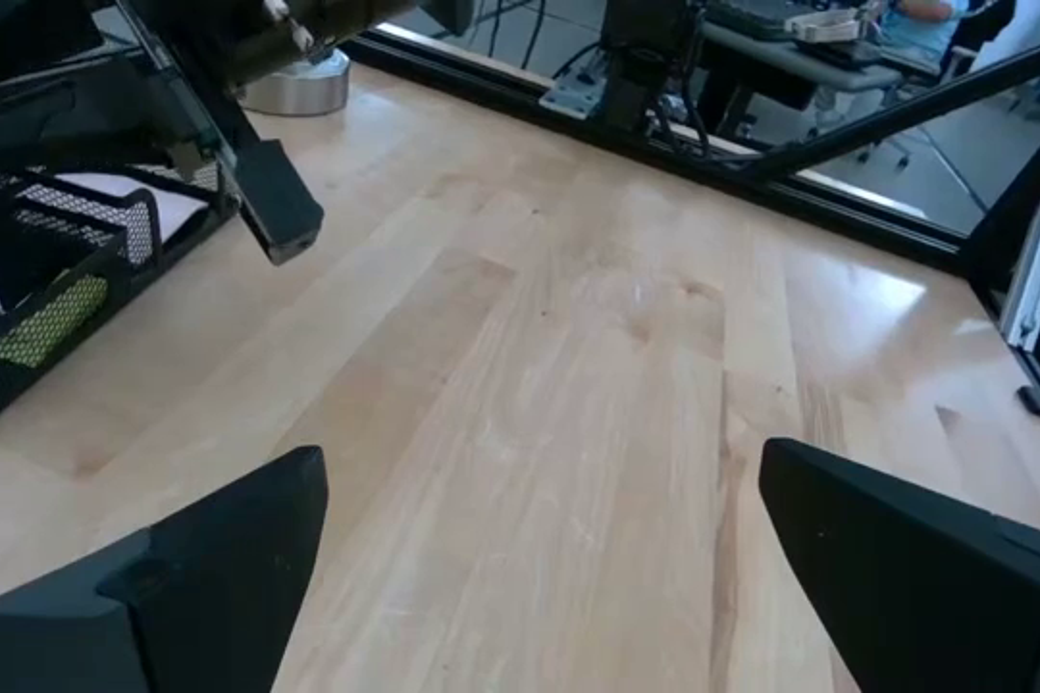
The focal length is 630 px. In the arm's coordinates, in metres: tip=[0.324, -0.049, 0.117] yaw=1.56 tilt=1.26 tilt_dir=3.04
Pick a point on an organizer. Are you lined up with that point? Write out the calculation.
Organizer: at (60, 299)
Where the gripper would land, going straight down: below the image
Offset right in the image ≈ -0.159 m
Offset up in the image ≈ 0.136 m
Image right, in the arm's axes = (cos(yaw), sin(yaw)) = (cos(1.56), sin(1.56)) = (0.011, 1.000)
Image up, in the arm's axes = (-sin(yaw), cos(yaw)) = (-1.000, 0.011)
Move = offset right × image right + offset up × image up = -0.159 × (0.011, 1.000) + 0.136 × (-1.000, 0.011) = (-0.138, -0.158) m
Goal = tip + move = (0.324, -0.049) + (-0.138, -0.158) = (0.186, -0.207) m
Length of the move = √((-0.138)² + (-0.158)²) = 0.210 m
Lined up (within 0.02 m)? 0.210 ≥ 0.02, so no
